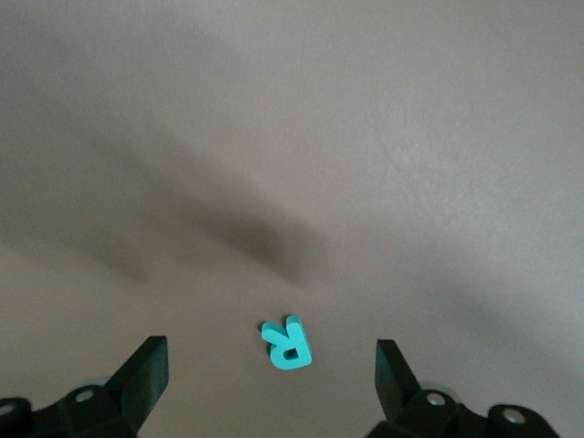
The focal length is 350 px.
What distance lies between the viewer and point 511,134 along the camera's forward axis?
19.4 centimetres

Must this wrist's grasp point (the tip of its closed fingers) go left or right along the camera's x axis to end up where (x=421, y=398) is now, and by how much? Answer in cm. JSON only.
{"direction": "right", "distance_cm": 4.8}

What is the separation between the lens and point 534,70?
0.604ft

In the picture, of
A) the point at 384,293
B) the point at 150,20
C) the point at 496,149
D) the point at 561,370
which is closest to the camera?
the point at 150,20

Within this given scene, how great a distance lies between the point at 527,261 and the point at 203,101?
21.3 centimetres

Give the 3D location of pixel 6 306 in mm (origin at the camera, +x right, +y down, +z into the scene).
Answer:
(-176, 51, 215)

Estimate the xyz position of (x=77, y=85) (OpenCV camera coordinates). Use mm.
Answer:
(-111, -70, 179)

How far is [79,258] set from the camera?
207 millimetres

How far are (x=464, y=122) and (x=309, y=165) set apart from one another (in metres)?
0.09

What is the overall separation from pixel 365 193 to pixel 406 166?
2.7 centimetres

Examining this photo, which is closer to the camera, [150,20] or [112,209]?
[150,20]

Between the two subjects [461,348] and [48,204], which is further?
[461,348]

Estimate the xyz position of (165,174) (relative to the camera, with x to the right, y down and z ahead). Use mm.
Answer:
(-71, -26, 194)

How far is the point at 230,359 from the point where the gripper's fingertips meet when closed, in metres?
0.08

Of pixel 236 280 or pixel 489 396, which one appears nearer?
pixel 236 280

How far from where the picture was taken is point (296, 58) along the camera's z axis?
0.585 ft

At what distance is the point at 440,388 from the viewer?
0.797ft

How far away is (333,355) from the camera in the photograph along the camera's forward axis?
0.23m

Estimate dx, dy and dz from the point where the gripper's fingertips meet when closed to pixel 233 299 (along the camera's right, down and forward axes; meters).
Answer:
(-0.028, -0.015, 0.054)

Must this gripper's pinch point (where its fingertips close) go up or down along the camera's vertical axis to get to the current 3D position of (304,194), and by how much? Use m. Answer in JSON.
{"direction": "up", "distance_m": 0.078}

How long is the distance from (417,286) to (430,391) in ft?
0.38

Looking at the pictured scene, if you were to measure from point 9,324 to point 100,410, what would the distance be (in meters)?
0.17

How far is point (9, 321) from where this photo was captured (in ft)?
0.71

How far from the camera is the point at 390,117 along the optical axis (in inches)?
7.43

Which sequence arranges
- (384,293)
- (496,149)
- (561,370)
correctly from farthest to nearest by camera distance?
1. (561,370)
2. (384,293)
3. (496,149)

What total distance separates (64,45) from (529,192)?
262 mm

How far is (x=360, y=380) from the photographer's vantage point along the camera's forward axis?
24.0 cm
